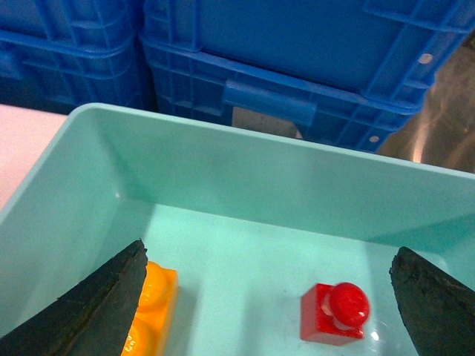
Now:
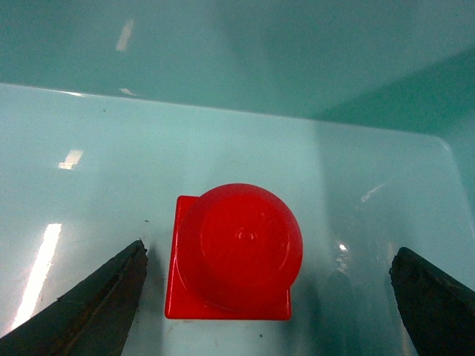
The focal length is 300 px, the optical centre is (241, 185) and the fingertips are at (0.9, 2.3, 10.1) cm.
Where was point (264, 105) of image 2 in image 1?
[338, 232]
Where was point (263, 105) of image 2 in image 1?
[337, 232]
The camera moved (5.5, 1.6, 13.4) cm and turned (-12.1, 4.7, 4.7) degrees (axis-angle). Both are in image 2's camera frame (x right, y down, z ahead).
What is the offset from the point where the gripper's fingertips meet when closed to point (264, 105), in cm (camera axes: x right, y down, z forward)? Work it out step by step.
Same point in image 1: (338, 232)
Lens distortion: small
Without the rotation = (338, 232) rotated by (12.1, -4.7, -4.7) degrees = (312, 161)
Parallax in y = 161 - 105 = 56 px
Pixels from centre = 161 - 185 = -24 px
Depth = (focal length · move down - pixels from centre · move ahead) / parallax = (300 · 1.6 - (-24) · 13.4) / 56 = (480 - (-321.6)) / 56 = 801.6 / 56 = 14.3 cm
Right of the camera = (x - centre x) · depth / focal length = (264 - 241) · 14.3 / 300 = 1.1 cm
Down from the camera = (y - centre y) · depth / focal length = (105 - 185) · 14.3 / 300 = -3.8 cm
Offset = (right, down, depth) - fingertips = (1.1, -3.8, 14.3) - (0.9, 2.3, 10.1) = (0.2, -6.1, 4.2) cm
Is that point where the fingertips would close? no
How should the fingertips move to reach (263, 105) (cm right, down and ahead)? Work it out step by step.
Same point in image 1: (337, 232)
Lens distortion: small
Without the rotation = (337, 232) rotated by (12.1, -4.7, -4.7) degrees = (311, 161)
Parallax in y = 161 - 105 = 56 px
Pixels from centre = 161 - 185 = -24 px
Depth = (focal length · move down - pixels from centre · move ahead) / parallax = (300 · 1.6 - (-24) · 13.4) / 56 = (480 - (-321.6)) / 56 = 801.6 / 56 = 14.3 cm
Right of the camera = (x - centre x) · depth / focal length = (263 - 241) · 14.3 / 300 = 1.0 cm
Down from the camera = (y - centre y) · depth / focal length = (105 - 185) · 14.3 / 300 = -3.8 cm
Offset = (right, down, depth) - fingertips = (1.0, -3.8, 14.3) - (0.9, 2.3, 10.1) = (0.1, -6.1, 4.2) cm
Is that point where the fingertips would close? no
